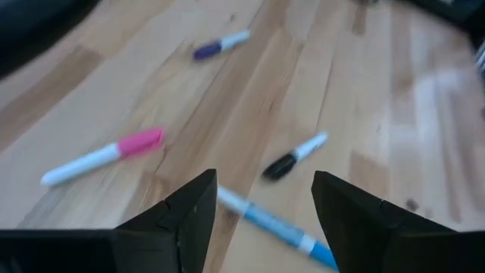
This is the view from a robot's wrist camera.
Suppose the pink marker at column 144, row 141 leans over sideways onto the black-capped white marker at column 280, row 167. Which side of the pink marker at column 144, row 141 should be propped, left or right, camera's view? Answer: right
If a vertical line is drawn on the image halfway between the pink marker at column 144, row 141 and the black-capped white marker at column 280, row 167, is the pink marker at column 144, row 141 to its left or right? Answer: left
Calling sorted(objects, key=lambda o: o.y) on pixel coordinates with y pointing down, which is last, the pink marker at column 144, row 141 or the blue marker at column 214, row 48? Answer: the pink marker
Turn the image upside down: which of the blue marker at column 214, row 48 or the black-capped white marker at column 280, row 167 would now appear lower? Answer: the blue marker
